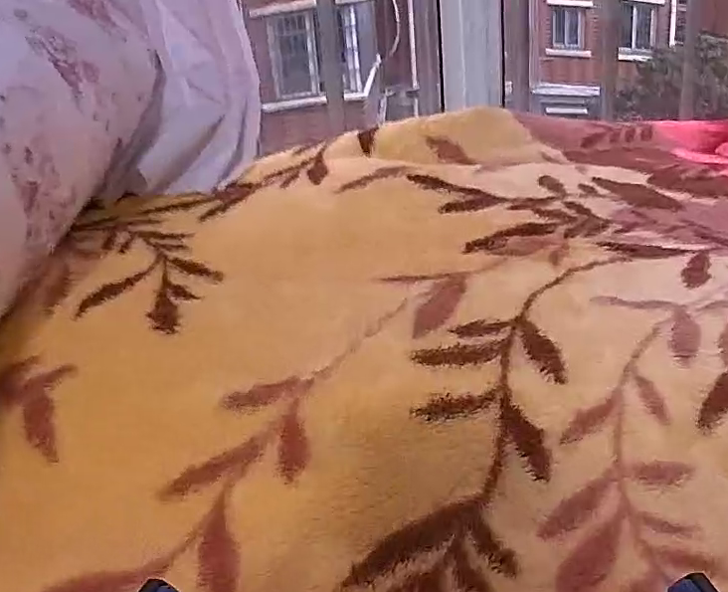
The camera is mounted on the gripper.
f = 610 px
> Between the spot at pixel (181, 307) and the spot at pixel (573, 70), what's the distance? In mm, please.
It's about 542 mm.
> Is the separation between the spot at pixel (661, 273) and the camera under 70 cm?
yes
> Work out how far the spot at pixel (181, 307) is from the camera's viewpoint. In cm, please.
That's 36.7 cm.
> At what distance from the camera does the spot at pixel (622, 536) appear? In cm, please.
20.5 cm, roughly.
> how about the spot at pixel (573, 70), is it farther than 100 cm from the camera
no
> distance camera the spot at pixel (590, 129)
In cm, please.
It's about 57.9 cm away.
